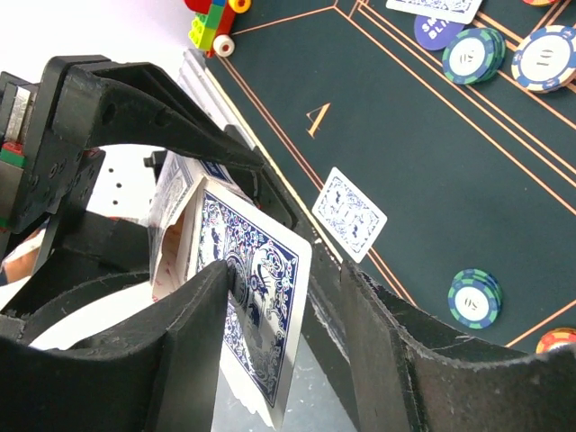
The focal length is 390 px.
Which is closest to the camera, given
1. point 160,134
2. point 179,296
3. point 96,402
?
point 96,402

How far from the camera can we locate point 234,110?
1.886 ft

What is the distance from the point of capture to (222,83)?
0.592 m

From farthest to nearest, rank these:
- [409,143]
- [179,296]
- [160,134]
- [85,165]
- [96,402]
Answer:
1. [409,143]
2. [85,165]
3. [160,134]
4. [179,296]
5. [96,402]

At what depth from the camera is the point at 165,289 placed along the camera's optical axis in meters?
0.183

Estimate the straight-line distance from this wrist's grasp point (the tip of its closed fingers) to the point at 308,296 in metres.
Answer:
0.330

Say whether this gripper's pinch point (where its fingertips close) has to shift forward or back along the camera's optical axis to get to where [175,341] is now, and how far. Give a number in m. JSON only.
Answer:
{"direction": "back", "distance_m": 0.072}

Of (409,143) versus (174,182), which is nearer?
(174,182)

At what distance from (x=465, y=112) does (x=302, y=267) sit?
26.2cm

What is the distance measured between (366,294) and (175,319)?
0.051 metres

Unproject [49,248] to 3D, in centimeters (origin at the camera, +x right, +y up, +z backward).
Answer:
(-10.7, -1.5, -17.3)

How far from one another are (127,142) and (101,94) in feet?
0.101

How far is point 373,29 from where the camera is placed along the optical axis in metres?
0.376

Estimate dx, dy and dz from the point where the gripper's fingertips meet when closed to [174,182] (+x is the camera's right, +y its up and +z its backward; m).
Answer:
(-0.054, 0.045, -0.045)

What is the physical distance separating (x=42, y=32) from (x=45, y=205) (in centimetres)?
53.8

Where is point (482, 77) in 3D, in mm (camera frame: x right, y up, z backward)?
(145, 103, -291)

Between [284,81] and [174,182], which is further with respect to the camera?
[284,81]

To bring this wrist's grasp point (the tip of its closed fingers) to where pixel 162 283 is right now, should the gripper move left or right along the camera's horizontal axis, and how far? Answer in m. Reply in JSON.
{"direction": "left", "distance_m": 0.057}

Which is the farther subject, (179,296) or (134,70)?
(134,70)

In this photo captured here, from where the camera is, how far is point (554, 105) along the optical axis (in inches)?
10.41

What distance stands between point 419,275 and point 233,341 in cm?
25.4

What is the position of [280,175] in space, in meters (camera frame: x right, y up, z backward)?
(-0.010, 0.051, -0.503)

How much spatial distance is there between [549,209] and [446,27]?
0.533 feet

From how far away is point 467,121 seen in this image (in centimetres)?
31.2

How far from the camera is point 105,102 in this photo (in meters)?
0.121

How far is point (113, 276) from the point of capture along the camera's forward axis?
18.9 cm

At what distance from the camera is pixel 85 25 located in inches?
22.32
